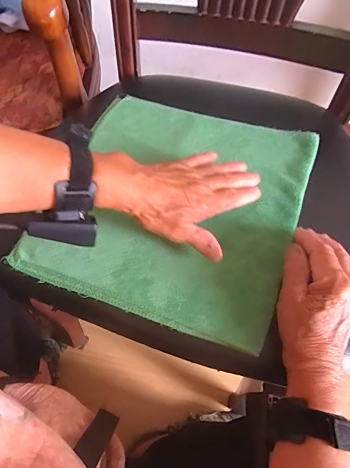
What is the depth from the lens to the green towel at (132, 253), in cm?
43.2
